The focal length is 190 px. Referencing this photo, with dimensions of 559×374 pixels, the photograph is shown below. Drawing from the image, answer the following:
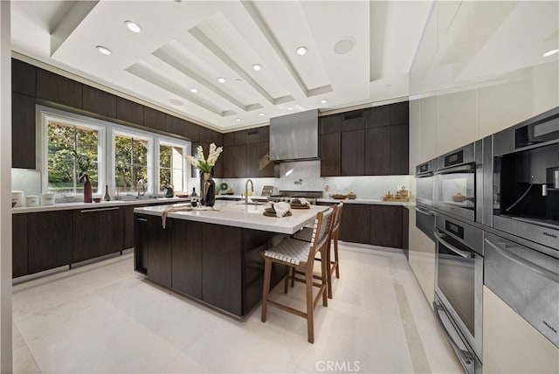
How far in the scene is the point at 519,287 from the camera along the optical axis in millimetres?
732

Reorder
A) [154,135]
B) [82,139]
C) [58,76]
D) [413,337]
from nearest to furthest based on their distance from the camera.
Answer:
[413,337], [58,76], [82,139], [154,135]

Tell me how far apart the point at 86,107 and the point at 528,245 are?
453 cm

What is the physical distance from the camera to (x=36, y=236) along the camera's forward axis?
2287 millimetres

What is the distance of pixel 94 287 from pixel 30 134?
81.6 inches

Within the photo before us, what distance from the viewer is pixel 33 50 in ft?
7.25

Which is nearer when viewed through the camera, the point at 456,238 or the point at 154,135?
the point at 456,238

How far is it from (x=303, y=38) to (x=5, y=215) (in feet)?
8.20

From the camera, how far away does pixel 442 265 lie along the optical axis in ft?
4.74

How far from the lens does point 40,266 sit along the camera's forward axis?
7.59ft

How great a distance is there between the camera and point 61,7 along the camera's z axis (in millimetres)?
1777

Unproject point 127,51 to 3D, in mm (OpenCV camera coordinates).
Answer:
(-1703, -1508, 2133)

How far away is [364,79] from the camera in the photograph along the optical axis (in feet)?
8.78

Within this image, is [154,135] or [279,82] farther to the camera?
[154,135]

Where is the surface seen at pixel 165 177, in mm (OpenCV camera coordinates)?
(-2598, -209, 4352)

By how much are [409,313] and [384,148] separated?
268 centimetres

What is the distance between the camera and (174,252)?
1932 mm

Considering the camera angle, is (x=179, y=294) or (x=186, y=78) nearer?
(x=179, y=294)

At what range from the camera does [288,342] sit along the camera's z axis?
1.38m

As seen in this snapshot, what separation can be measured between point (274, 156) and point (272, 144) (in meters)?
0.30

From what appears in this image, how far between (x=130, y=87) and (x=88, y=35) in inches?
47.0

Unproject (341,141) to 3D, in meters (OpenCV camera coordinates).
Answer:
(1.26, -0.94, 3.91)

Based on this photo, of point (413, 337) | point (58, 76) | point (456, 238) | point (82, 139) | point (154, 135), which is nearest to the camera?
point (456, 238)
